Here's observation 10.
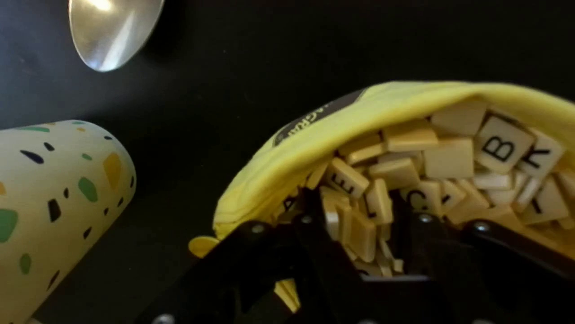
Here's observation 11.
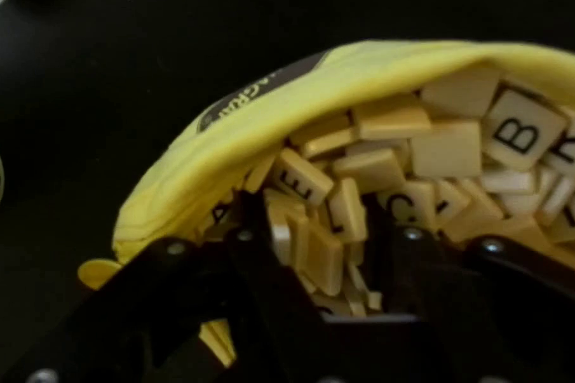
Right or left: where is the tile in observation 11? right
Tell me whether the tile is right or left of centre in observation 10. right
